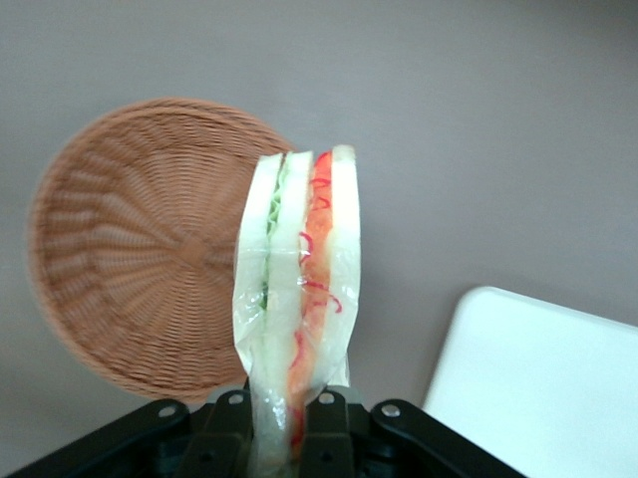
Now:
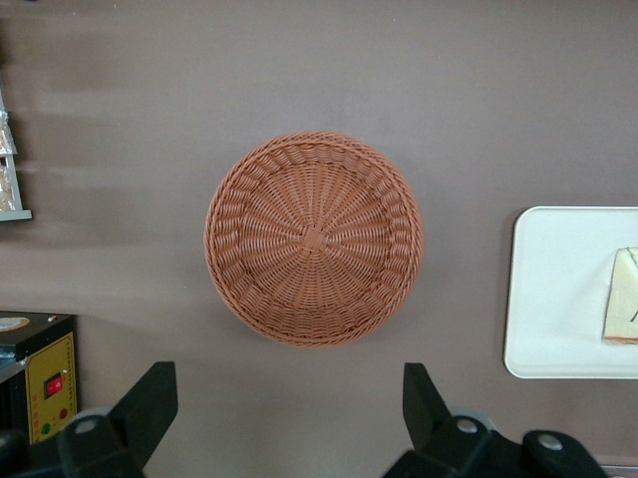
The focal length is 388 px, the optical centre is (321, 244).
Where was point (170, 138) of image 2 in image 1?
[33, 61]
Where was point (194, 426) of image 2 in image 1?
out of view
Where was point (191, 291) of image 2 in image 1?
[14, 275]
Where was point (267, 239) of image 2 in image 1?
[132, 234]
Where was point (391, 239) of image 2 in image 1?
hidden
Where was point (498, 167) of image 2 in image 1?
[458, 223]
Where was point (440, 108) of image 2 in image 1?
[403, 126]
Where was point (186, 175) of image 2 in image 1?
[45, 118]
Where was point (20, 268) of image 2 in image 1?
out of view
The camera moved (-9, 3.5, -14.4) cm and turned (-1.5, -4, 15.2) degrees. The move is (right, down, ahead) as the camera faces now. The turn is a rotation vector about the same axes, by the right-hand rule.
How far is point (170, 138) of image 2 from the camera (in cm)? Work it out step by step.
Match in image 1: (33, 61)
Lens distortion: small
Without the rotation = (33, 61) rotated by (1.5, 4, -15.2) degrees = (33, 134)
Disparity in x = 33 - 170 = -137 px
Pixels from centre = 33 - 321 = -288 px
Depth = (focal length * move right - pixels from centre * move ahead) / disparity = (388 * (-9) - (-288) * (-14.4)) / (-137) = (-3492 - 4147.2) / (-137) = -7639.2 / (-137) = 55.8 cm
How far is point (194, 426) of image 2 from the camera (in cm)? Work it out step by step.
Match in image 1: out of view, so can't triangulate
Depth by eye ≈ 62.0 cm
